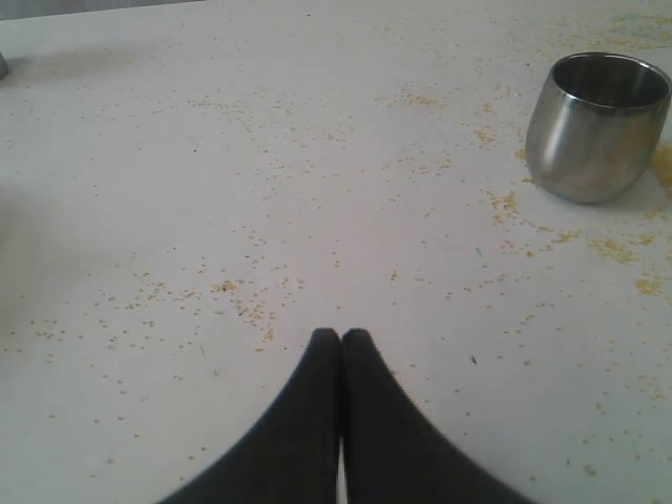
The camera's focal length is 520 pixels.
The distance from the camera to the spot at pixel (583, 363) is 256 millimeters.
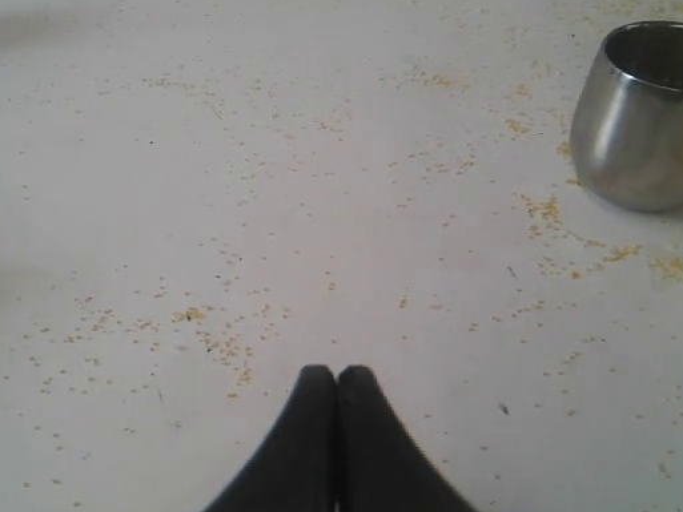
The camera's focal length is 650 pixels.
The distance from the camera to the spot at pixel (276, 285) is 317 millimeters.
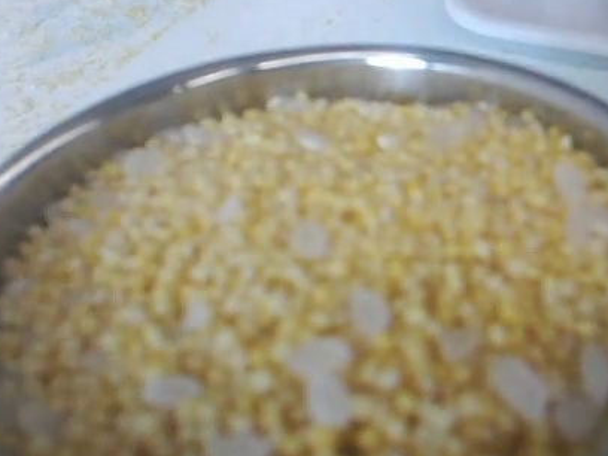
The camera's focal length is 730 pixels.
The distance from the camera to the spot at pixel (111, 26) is 334 millimeters.
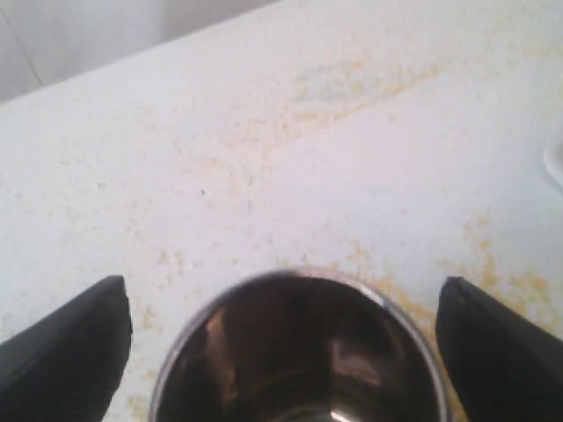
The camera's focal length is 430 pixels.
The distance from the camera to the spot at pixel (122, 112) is 365 millimeters.
